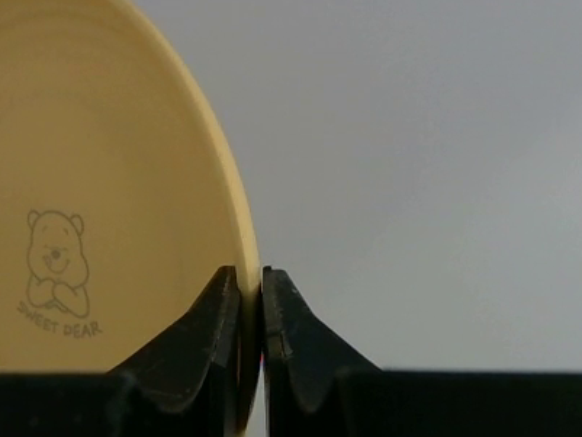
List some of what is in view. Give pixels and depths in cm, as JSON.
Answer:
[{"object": "orange-yellow plate", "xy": [37, 176], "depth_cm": 17.4}]

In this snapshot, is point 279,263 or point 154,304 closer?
point 154,304

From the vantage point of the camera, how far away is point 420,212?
1.452 ft

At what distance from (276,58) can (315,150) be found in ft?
0.237

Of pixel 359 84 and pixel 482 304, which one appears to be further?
pixel 482 304

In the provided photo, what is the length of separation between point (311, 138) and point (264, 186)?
0.051 metres

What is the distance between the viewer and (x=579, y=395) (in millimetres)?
34

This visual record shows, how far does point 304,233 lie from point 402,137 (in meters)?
0.104

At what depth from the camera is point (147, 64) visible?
0.152 m

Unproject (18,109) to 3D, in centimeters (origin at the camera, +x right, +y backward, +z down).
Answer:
(-8.6, -17.2, -3.4)

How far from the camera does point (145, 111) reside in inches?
6.17

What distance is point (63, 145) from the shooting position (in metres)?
0.170

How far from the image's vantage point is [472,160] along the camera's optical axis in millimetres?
426

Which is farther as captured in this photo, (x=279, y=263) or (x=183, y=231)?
(x=279, y=263)

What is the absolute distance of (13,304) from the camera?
0.184 m

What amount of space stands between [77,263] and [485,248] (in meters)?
0.355

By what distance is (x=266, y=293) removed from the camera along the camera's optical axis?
0.121m

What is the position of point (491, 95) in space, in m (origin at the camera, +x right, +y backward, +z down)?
(0.139, -0.406, -0.086)
